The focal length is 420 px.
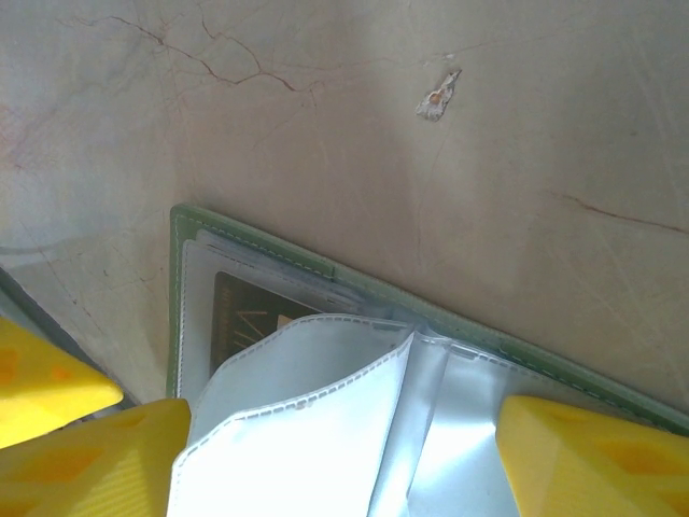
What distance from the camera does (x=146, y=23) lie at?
127 mm

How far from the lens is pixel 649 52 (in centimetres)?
6.8

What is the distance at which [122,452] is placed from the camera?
0.068 meters

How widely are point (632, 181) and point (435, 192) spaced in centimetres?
3.6

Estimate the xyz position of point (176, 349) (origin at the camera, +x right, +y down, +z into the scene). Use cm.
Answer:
(-5.8, 3.2, 14.9)

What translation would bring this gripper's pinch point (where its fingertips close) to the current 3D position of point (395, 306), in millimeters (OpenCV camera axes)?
(12, -24, 9)

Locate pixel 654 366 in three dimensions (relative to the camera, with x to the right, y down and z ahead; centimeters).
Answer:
(5.9, 2.0, 7.9)

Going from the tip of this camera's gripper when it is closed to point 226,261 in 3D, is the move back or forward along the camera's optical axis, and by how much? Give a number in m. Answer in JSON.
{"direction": "forward", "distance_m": 0.030}

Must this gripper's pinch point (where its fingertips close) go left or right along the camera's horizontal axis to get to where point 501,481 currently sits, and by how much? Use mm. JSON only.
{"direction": "right", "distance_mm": 36}

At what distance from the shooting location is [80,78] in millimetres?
152

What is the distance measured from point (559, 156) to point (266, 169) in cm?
7.2

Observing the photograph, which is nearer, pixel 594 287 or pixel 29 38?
pixel 594 287

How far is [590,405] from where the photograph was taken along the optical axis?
85 mm

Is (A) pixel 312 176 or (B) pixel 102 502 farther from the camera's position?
(A) pixel 312 176

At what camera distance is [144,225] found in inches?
6.05

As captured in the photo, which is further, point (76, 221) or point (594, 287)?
point (76, 221)

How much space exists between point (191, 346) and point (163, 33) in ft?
0.321

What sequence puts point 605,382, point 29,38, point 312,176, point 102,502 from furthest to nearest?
1. point 29,38
2. point 312,176
3. point 605,382
4. point 102,502

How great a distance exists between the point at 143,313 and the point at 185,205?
0.060m

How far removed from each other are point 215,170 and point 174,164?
19 mm

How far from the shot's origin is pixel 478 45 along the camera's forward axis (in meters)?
0.081

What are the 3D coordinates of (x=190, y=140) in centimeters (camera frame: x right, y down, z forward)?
(-4.6, -3.7, 13.0)

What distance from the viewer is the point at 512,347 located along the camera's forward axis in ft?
0.297

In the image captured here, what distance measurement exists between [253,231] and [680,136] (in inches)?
3.83

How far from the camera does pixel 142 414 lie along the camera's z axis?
8.2 centimetres

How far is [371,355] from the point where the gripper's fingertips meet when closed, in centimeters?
1.5

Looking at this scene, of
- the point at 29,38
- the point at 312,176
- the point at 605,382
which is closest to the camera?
the point at 605,382
